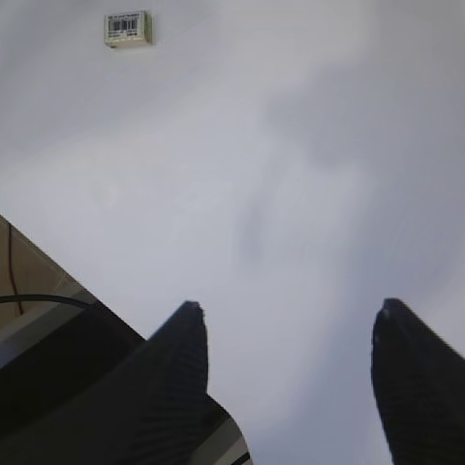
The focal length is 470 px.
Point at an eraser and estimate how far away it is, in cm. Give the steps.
Position in the image: (128, 28)
Edges: (104, 33), (153, 26)
Apparent size = sqrt((153 - 104)^2 + (33 - 26)^2) = 49 px
Physical size: about 3.6 cm
Depth = focal length * physical size / apparent size = 470 * 3.6 / 49 = 34.5 cm
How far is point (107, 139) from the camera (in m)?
0.36
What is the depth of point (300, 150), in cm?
33.4
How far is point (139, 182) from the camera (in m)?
0.36
